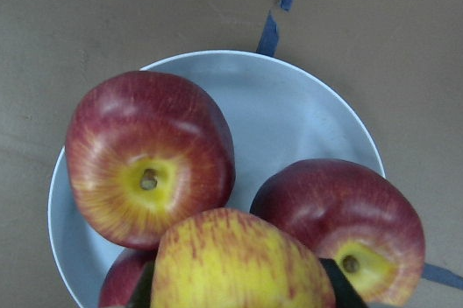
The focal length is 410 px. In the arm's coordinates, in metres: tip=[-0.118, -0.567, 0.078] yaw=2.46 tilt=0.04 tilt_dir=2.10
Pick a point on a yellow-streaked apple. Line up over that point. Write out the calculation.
Yellow-streaked apple: pixel (242, 283)
Where the gripper would land: (225, 218)
Offset right in the picture ≈ -0.004 m
Offset up in the picture ≈ 0.026 m, ignoring height (the point only appears below the landing spot because of the viewpoint)
Picture right, in the arm's axes = (cos(yaw), sin(yaw)) = (cos(2.46), sin(2.46)) = (-0.777, 0.630)
Picture up, in the arm's axes = (-sin(yaw), cos(yaw)) = (-0.630, -0.777)
Move = offset right × picture right + offset up × picture up = -0.004 × (-0.777, 0.630) + 0.026 × (-0.630, -0.777) = (-0.013, -0.023) m
Target = tip + move = (-0.118, -0.567) + (-0.013, -0.023) = (-0.131, -0.590) m
Distance to move = √((-0.013)² + (-0.023)²) = 0.026 m
Already lined up (within 0.02 m)? 0.026 ≥ 0.02, so no
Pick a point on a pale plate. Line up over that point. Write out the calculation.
Pale plate: pixel (313, 111)
Where the gripper would land: (225, 218)
Offset right in the picture ≈ 0.047 m
Offset up in the picture ≈ 0.063 m
Picture right, in the arm's axes = (cos(yaw), sin(yaw)) = (cos(2.46), sin(2.46)) = (-0.777, 0.630)
Picture up, in the arm's axes = (-sin(yaw), cos(yaw)) = (-0.630, -0.777)
Move = offset right × picture right + offset up × picture up = 0.047 × (-0.777, 0.630) + 0.063 × (-0.630, -0.777) = (-0.076, -0.019) m
Target = tip + move = (-0.118, -0.567) + (-0.076, -0.019) = (-0.194, -0.586) m
Distance to move = √((-0.076)² + (-0.019)²) = 0.078 m
Already lined up (within 0.02 m)? 0.078 ≥ 0.02, so no
